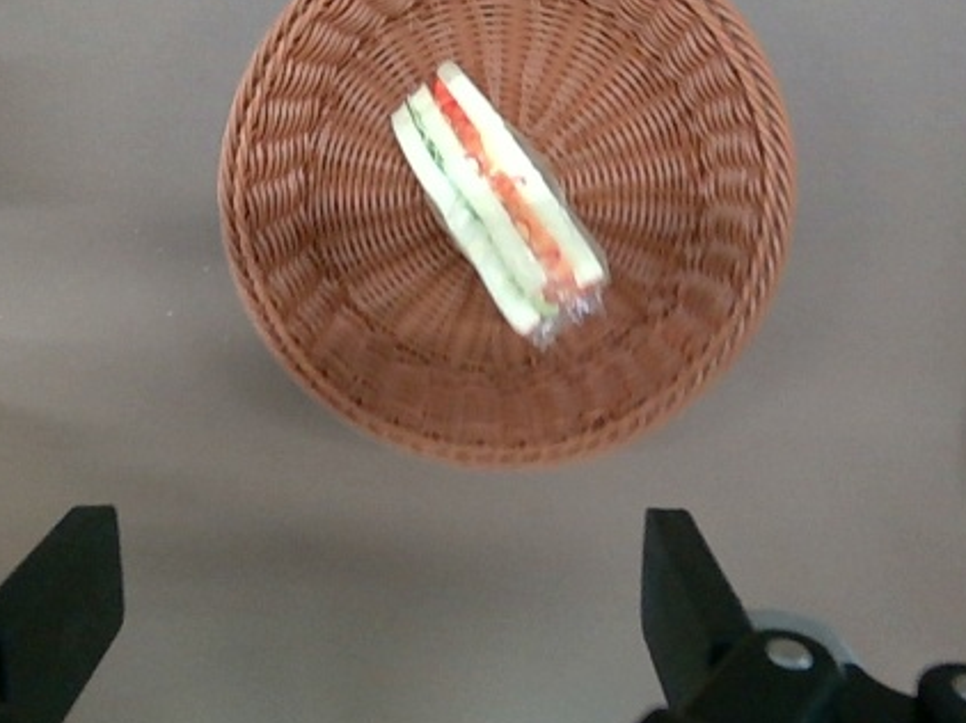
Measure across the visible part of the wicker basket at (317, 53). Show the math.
Actual size ≈ 29.1 cm
Opposite edges: (218, 183), (793, 183)
Size in the image = 793 - 218 = 575 px
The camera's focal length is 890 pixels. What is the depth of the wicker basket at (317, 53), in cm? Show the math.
Depth = focal length * actual size / size in the image = 890 * 29.1 / 575 = 45.0 cm
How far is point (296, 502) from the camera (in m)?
0.552
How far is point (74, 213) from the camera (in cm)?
51.8
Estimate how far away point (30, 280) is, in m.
0.526
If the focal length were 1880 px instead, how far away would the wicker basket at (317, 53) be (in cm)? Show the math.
Depth = focal length * actual size / size in the image = 1880 * 29.1 / 575 = 95.1 cm
